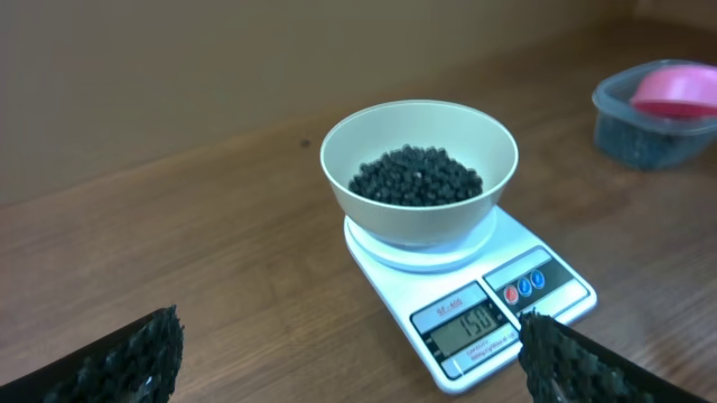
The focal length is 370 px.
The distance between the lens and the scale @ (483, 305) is 0.288 m.
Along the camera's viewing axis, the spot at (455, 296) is 0.293 m out.
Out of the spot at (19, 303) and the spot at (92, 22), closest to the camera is the spot at (19, 303).
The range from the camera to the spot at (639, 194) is 0.390 m.
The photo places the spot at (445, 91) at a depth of 0.612 m.
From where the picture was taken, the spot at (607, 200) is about 0.387 m away.
